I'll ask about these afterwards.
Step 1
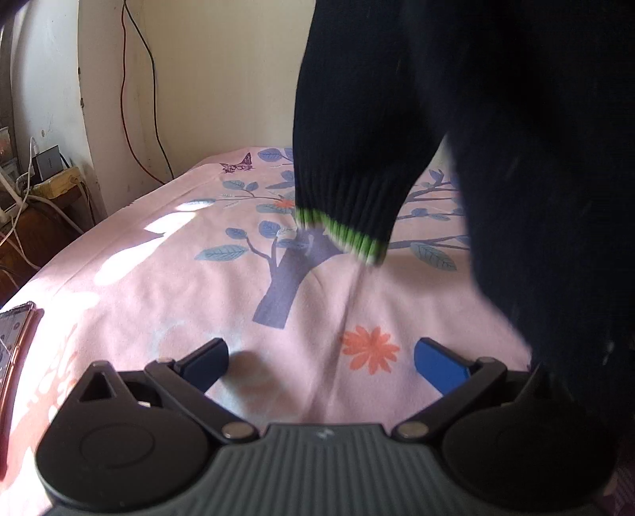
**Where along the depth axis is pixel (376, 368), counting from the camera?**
144 mm

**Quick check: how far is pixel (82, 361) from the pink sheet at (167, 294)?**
81 mm

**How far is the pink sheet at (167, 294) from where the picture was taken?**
192 mm

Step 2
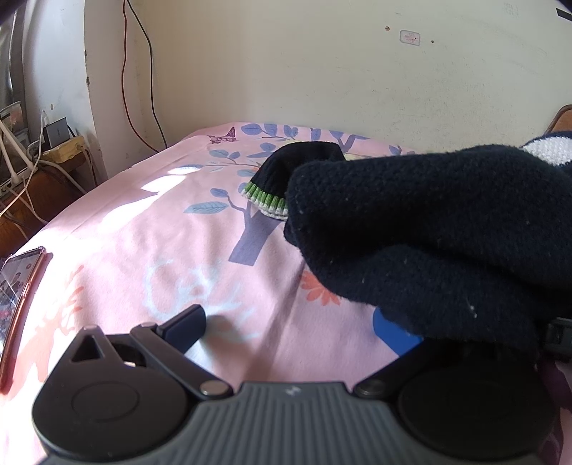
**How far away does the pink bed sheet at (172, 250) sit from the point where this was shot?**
201 mm

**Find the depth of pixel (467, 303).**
63 mm

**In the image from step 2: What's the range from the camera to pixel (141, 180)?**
317 mm

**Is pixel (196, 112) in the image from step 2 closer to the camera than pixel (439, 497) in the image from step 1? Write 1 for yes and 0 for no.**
0

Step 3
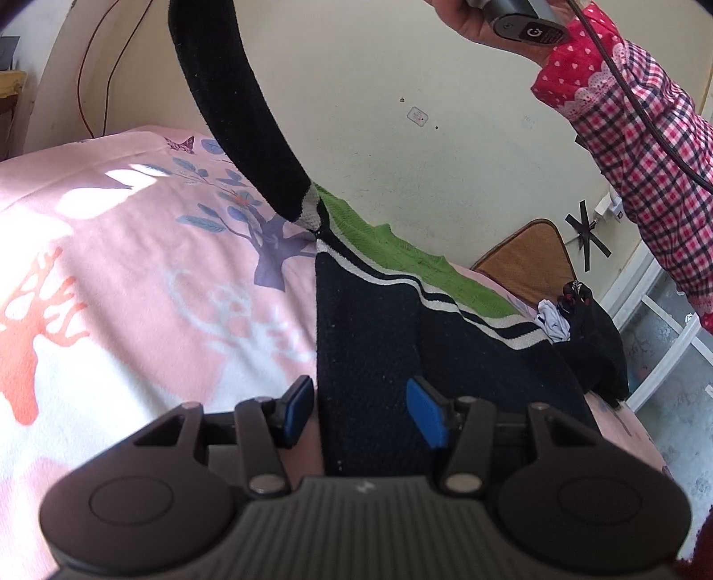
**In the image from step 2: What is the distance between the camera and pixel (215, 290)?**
168 mm

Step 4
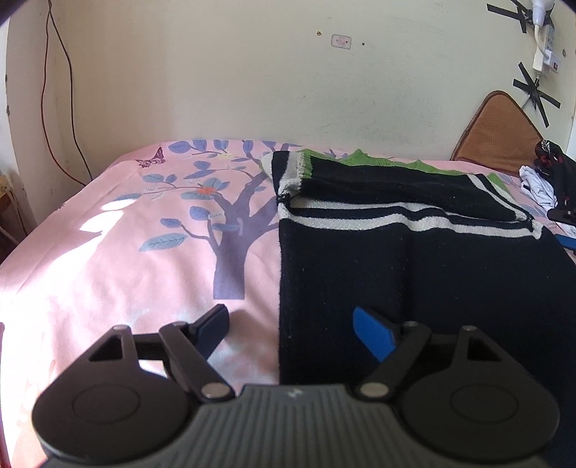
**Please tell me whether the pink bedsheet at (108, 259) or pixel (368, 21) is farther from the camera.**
Pixel (368, 21)

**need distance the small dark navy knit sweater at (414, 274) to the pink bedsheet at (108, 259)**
260 mm

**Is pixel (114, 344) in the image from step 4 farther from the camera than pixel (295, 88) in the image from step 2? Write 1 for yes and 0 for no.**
0

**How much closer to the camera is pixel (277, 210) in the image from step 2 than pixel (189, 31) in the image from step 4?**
94 mm

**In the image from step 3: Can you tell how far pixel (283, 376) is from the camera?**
164 mm

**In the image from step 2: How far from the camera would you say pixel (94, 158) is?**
443 mm

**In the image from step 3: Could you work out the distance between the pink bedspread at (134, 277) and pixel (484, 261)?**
642 mm

